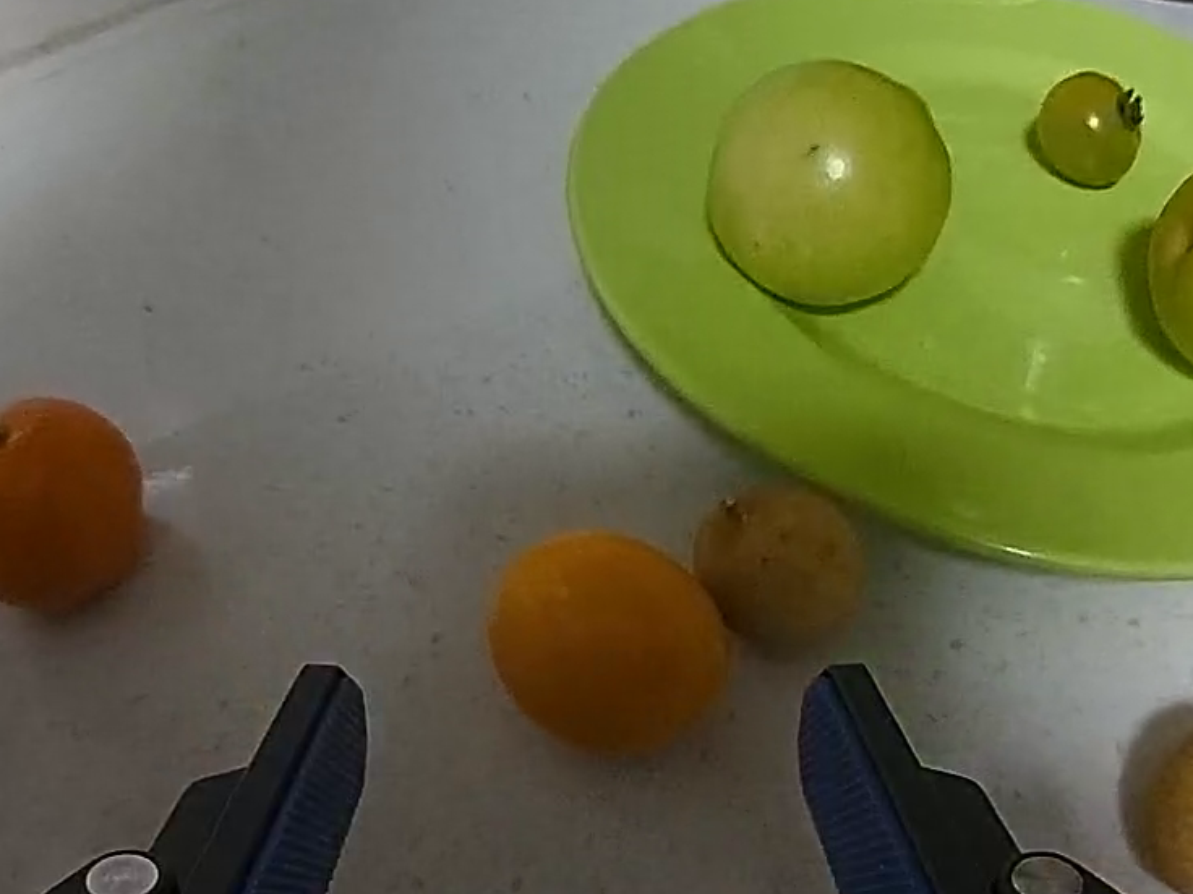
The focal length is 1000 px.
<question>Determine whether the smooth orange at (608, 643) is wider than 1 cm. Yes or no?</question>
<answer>yes</answer>
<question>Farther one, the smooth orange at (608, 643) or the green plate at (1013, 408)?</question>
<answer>the green plate</answer>
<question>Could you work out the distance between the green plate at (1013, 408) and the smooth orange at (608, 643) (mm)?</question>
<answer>100 mm</answer>
